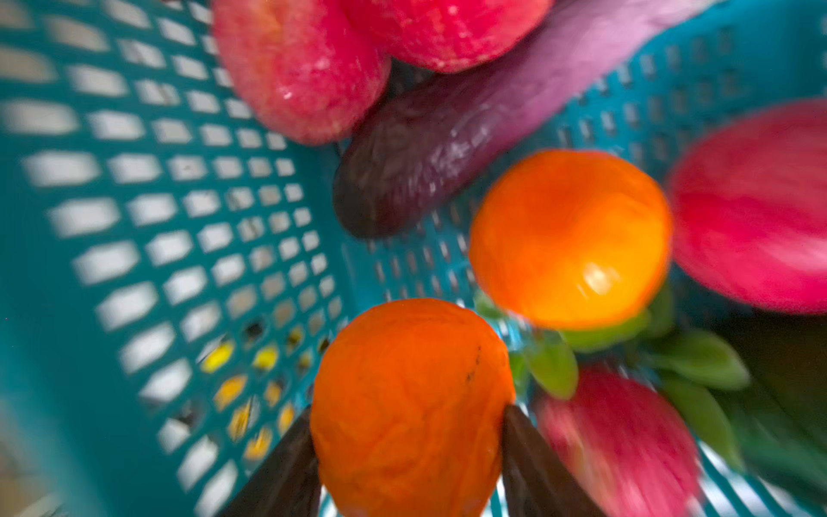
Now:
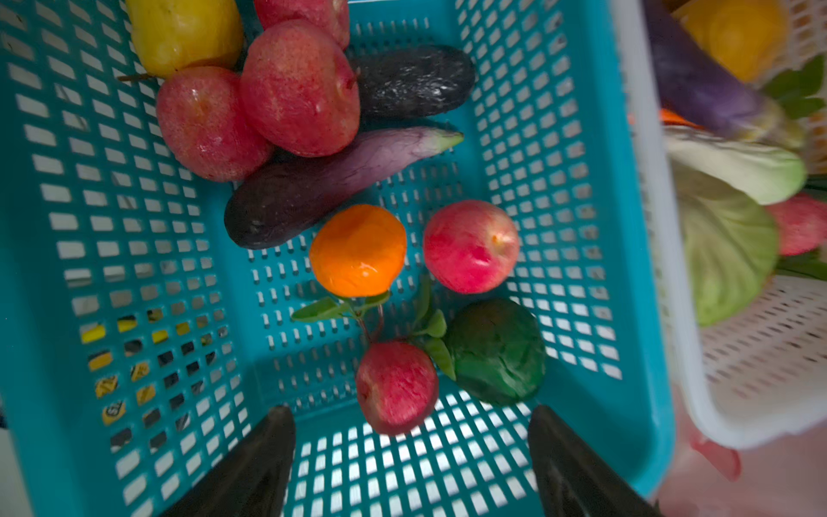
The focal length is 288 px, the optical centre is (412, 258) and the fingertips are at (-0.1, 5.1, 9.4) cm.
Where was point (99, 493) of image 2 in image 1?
out of view
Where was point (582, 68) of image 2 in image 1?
out of view
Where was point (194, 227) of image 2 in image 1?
[297, 217]
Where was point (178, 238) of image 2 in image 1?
[279, 239]
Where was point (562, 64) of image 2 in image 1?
out of view
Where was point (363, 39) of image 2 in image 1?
out of view
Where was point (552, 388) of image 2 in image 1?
out of view
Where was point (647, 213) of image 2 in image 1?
out of view
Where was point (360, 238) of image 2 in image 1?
[587, 222]
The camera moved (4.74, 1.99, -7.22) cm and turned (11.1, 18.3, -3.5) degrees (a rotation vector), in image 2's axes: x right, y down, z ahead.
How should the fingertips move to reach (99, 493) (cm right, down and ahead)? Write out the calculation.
Match in image 1: out of view, so can't triangulate
Depth ≈ 10.8 cm
Right of the camera ≈ -11.7 cm
Down from the camera ≈ 8.3 cm
From the fingertips = (right, down, depth) − fingertips = (-11.7, 8.3, 10.8) − (-0.1, 5.1, 9.4) = (-11.6, 3.2, 1.4) cm
Between the fingers? no
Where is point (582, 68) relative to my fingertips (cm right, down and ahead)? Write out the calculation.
Match in image 1: out of view, so can't triangulate
Depth ≈ 14.3 cm
Right of the camera ≈ 8.5 cm
Down from the camera ≈ -8.8 cm
From the fingertips = (right, down, depth) − fingertips = (8.5, -8.8, 14.3) − (-0.1, 5.1, 9.4) = (8.6, -13.9, 4.9) cm
Between the fingers? no
